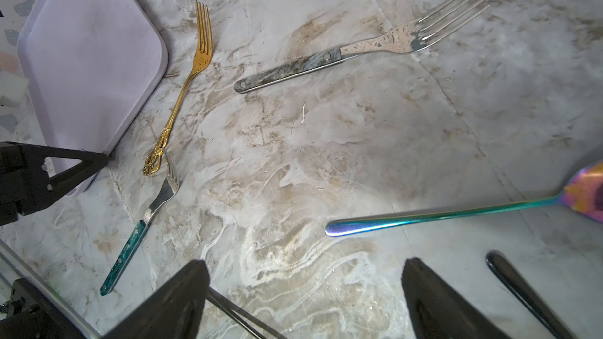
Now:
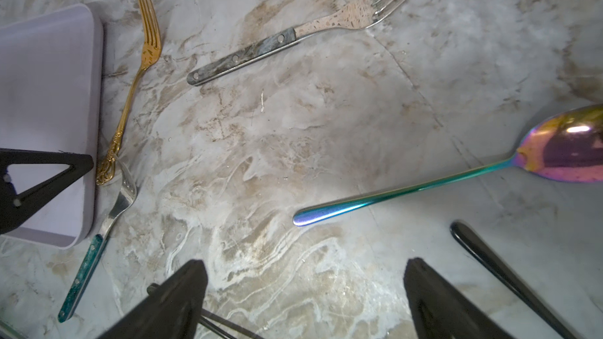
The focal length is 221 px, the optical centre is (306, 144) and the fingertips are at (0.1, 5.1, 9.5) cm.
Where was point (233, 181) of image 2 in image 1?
[270, 186]
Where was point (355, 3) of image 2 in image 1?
[403, 28]
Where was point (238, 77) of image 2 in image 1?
[281, 88]
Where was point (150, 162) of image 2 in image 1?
[193, 159]
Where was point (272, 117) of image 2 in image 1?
[311, 130]
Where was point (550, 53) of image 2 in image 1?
out of view
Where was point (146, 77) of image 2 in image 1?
[196, 81]
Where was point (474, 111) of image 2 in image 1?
[519, 143]
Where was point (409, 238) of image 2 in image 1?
[442, 262]
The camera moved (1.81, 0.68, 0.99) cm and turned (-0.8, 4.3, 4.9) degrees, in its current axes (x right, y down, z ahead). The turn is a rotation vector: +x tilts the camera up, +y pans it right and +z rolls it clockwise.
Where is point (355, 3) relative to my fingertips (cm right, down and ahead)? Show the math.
Same point in image 1: (403, 28)
Lens distortion: small
With the camera's turn undone = (403, 28) rotated by (0.8, -4.3, -4.9) degrees = (374, 20)
Parallax in x = 374 - 355 = 19 px
Pixels from centre = 374 - 306 = 68 px
Depth = (focal length * move right - pixels from centre * move ahead) / parallax = (221 * 1.81 - 68 * 0.99) / 19 = (400.01 - 67.32) / 19 = 332.69 / 19 = 17.5 cm
Right of the camera: about 3.9 cm
Down from the camera: about -10.4 cm
Offset = (right, down, depth) - fingertips = (3.9, -10.4, 17.5) - (0.1, 5.1, 9.5) = (3.8, -15.5, 8.0) cm
Would the fingertips close on that exact spot? no
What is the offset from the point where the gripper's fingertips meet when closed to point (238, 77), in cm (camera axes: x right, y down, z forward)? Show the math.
Same point in image 1: (281, 88)
Lens distortion: small
With the camera's turn undone = (281, 88) rotated by (0.8, -4.3, -4.9) degrees = (259, 87)
Parallax in x = 259 - 238 = 21 px
Pixels from centre = 259 - 306 = -47 px
Depth = (focal length * move right - pixels from centre * move ahead) / parallax = (221 * 1.81 - (-47) * 0.99) / 21 = (400.01 - (-46.53)) / 21 = 446.54 / 21 = 21.3 cm
Right of the camera: about -6.6 cm
Down from the camera: about -6.0 cm
Offset = (right, down, depth) - fingertips = (-6.6, -6.0, 21.3) - (0.1, 5.1, 9.5) = (-6.7, -11.1, 11.8) cm
Would the fingertips close on that exact spot? no
